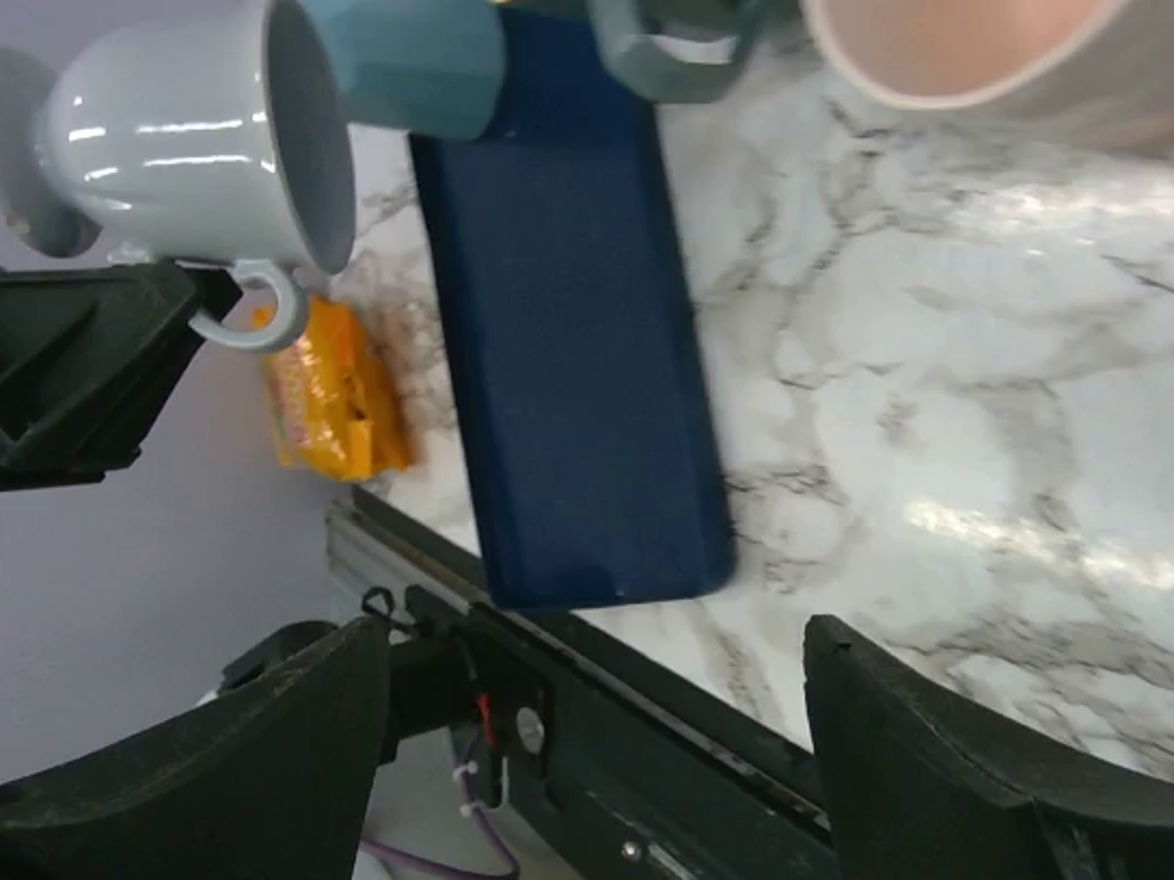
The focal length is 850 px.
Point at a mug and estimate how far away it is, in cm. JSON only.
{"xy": [171, 130], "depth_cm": 24.8}
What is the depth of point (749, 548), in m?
0.359
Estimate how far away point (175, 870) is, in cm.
7.8
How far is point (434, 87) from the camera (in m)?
0.431
